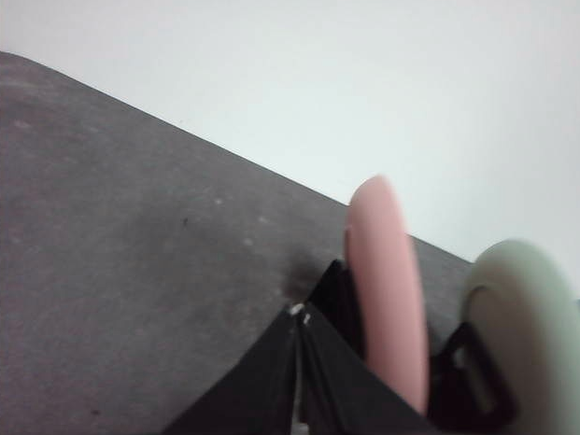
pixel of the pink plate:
(388,291)
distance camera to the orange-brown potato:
No orange-brown potato in this image.
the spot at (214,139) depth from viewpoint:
73 cm.
